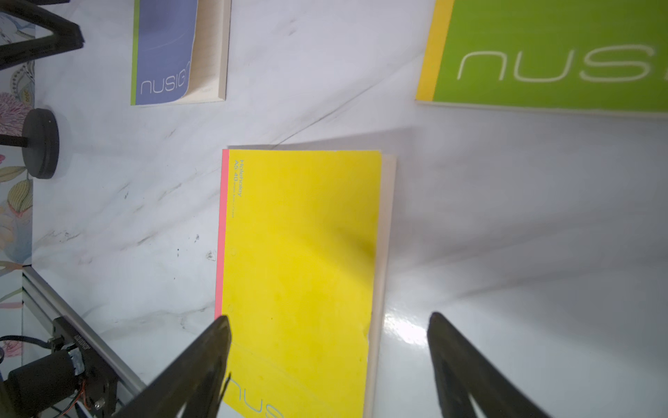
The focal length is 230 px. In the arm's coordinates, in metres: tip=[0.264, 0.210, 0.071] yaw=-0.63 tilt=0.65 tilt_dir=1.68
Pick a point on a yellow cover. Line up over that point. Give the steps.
Yellow cover: at (300, 253)
Going straight down, the gripper lands at: (369, 292)
Offset right in the image ≈ -0.049 m
Offset up in the image ≈ 0.018 m
Image right, in the arm's axes = (cos(yaw), sin(yaw)) = (cos(-0.63), sin(-0.63)) = (0.808, -0.589)
Image up, in the arm's axes = (-sin(yaw), cos(yaw)) = (0.589, 0.808)
Move = offset right · image right + offset up · image up = -0.049 · (0.808, -0.589) + 0.018 · (0.589, 0.808) = (-0.029, 0.043) m
Goal = tip + move = (0.264, 0.210) + (-0.029, 0.043) = (0.235, 0.253) m
Distance to move = √((-0.029)² + 0.043²) = 0.052 m
Lined up already (within 0.02 m)? 0.052 ≥ 0.02, so no
